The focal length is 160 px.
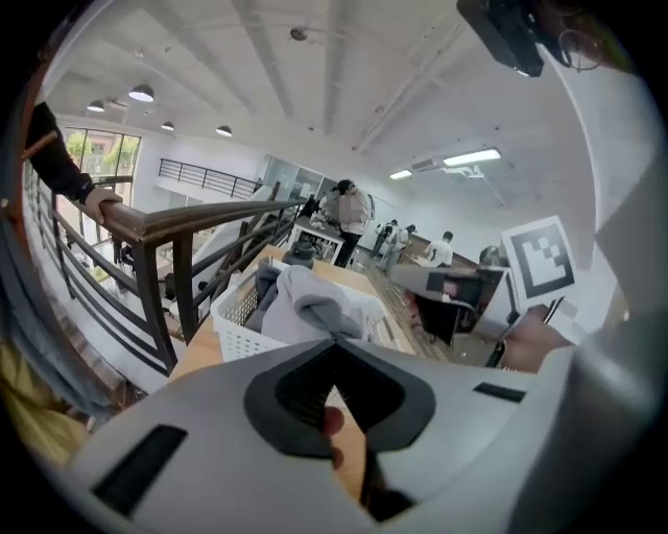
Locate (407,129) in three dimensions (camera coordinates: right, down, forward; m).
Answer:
(1.655, -2.968, 2.656)

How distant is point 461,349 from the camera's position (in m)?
0.12

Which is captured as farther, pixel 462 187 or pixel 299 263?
pixel 462 187

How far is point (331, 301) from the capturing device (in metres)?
0.22

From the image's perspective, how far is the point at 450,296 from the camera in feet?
0.41

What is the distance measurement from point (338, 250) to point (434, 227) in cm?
344.6

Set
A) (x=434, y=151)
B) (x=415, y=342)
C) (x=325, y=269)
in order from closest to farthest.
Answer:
(x=325, y=269) → (x=415, y=342) → (x=434, y=151)

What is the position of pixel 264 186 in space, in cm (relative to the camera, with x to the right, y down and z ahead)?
(-210.2, -240.1, 435.6)

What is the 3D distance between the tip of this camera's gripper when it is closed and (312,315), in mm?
124

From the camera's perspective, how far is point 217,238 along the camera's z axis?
273.6 centimetres

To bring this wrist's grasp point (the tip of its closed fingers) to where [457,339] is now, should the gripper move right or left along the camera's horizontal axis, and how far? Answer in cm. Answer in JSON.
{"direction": "right", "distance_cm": 12.1}

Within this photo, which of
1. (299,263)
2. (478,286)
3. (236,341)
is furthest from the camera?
(299,263)

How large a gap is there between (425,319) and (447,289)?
0.06m

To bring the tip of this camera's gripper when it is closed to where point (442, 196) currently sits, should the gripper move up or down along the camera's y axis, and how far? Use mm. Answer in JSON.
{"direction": "up", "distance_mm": 2035}

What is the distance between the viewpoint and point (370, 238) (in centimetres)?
588.1

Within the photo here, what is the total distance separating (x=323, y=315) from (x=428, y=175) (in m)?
6.15

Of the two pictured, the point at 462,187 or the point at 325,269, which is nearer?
the point at 325,269

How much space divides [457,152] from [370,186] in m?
3.51

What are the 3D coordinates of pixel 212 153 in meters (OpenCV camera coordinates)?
(-4.411, -4.044, 4.221)

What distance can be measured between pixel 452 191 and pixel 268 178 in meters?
6.54

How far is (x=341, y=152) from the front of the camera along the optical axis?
5143mm

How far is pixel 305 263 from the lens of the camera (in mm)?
617

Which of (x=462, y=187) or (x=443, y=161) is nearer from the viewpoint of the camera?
(x=443, y=161)

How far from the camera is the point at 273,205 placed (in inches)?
46.69

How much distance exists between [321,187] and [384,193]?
8.487ft

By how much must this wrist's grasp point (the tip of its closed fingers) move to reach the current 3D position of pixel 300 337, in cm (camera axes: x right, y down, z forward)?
(-5.6, 5.6, 10.7)

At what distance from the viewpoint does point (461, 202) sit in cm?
319.9
